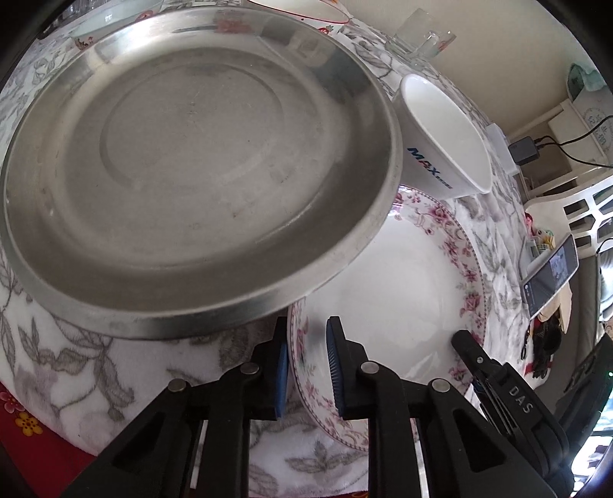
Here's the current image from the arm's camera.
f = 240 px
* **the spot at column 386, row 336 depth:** 14 cm
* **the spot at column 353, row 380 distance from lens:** 7 cm
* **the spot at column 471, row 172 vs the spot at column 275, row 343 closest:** the spot at column 275, row 343
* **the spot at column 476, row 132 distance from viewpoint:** 16 cm
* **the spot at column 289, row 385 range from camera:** 12 cm
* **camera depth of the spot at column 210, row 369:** 11 cm
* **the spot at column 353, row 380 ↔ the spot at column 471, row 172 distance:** 20 cm
